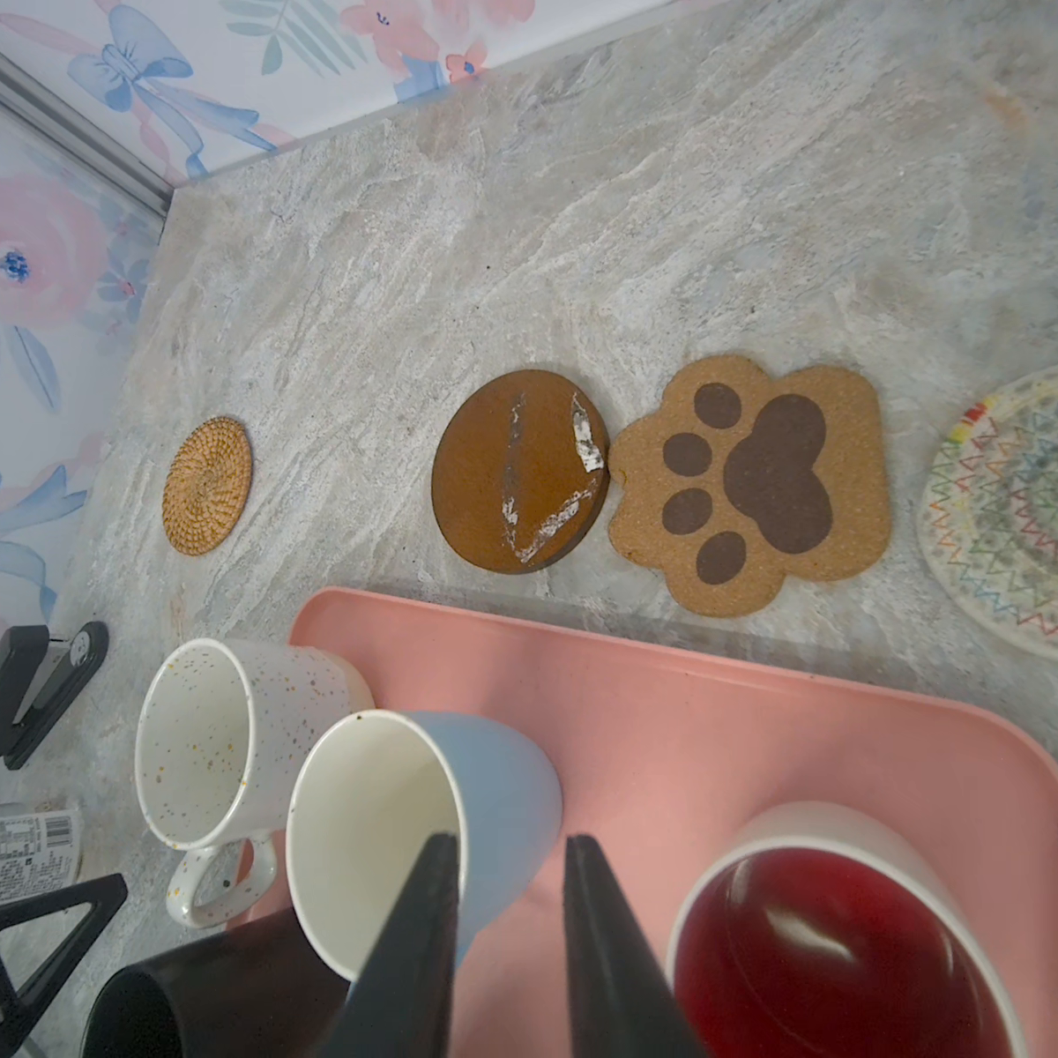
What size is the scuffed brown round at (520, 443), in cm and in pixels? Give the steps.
Actual span ~ 11.4 cm
Edge pixels: (520, 370), (520, 574)
Apparent span = 574 - 370 = 204 px
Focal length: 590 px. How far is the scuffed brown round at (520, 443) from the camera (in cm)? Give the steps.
Distance = focal length * actual span / apparent span = 590 * 11.4 / 204 = 33.0 cm
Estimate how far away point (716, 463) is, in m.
0.289
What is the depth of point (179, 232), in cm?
62.2
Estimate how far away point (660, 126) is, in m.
0.353
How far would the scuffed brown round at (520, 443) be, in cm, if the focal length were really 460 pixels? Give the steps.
Distance = focal length * actual span / apparent span = 460 * 11.4 / 204 = 25.7 cm
